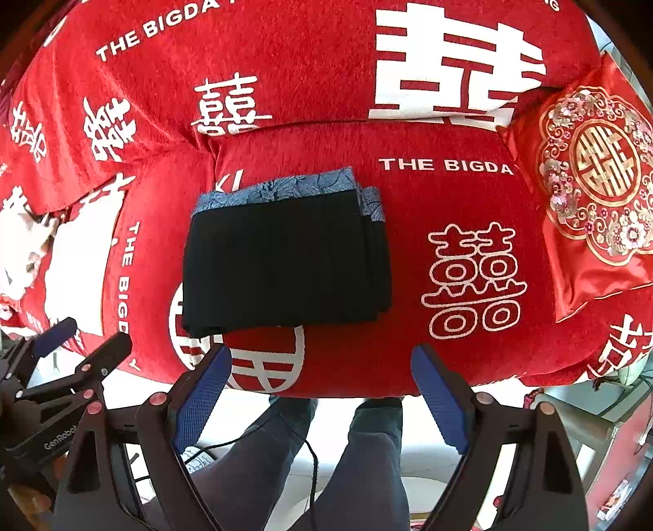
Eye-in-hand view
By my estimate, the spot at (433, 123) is 39.8 cm from the camera.
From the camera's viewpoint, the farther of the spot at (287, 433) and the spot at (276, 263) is the spot at (287, 433).
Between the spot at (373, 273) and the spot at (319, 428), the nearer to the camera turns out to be the spot at (373, 273).
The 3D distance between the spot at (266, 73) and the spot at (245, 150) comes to 17.4 cm.
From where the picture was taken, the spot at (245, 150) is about 45.7 cm away.
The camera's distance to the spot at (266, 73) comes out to 32.3 cm.
